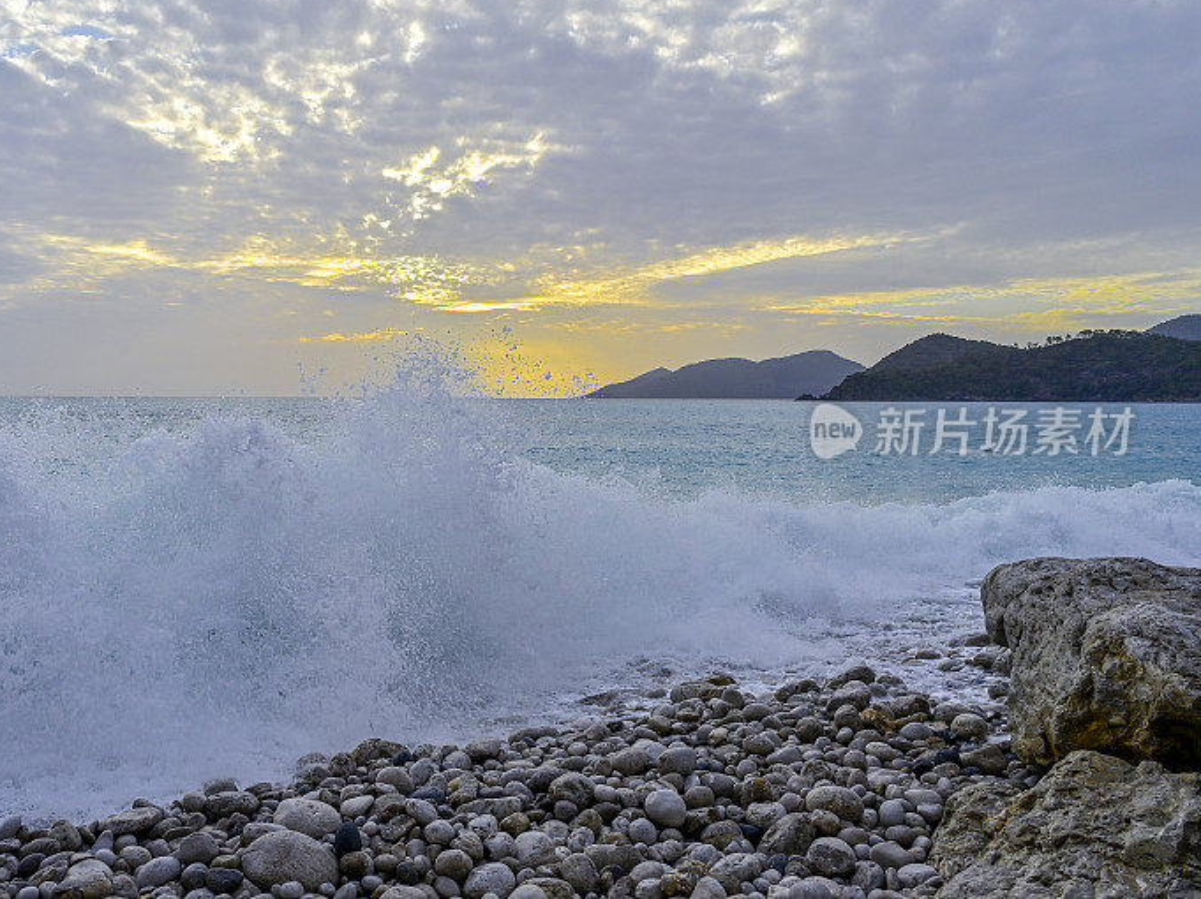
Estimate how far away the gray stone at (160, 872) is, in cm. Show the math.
Edge pixels: (134, 878), (181, 866)
Physical span ≈ 19.7 cm
Span in the image = √((181 - 134)² + (878 - 866)²) = 49 px
Focal length ≈ 830 px
Distance = focal length · physical span / span in the image = 830 · 19.7 / 49 = 333.7 cm
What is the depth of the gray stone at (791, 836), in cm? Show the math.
Edge pixels: (763, 835), (816, 835)
Physical span ≈ 22.4 cm
Span in the image = 816 - 763 = 53 px
Distance = focal length · physical span / span in the image = 830 · 22.4 / 53 = 350.8 cm
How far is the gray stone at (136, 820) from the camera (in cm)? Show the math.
Edge pixels: (101, 825), (164, 816)
Physical span ≈ 29.5 cm
Span in the image = √((164 - 101)² + (825 - 816)²) = 64 px
Distance = focal length · physical span / span in the image = 830 · 29.5 / 64 = 382.6 cm
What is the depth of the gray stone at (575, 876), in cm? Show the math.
Edge pixels: (580, 853), (580, 894)
Physical span ≈ 16.6 cm
Span in the image = 894 - 853 = 41 px
Distance = focal length · physical span / span in the image = 830 · 16.6 / 41 = 336.0 cm
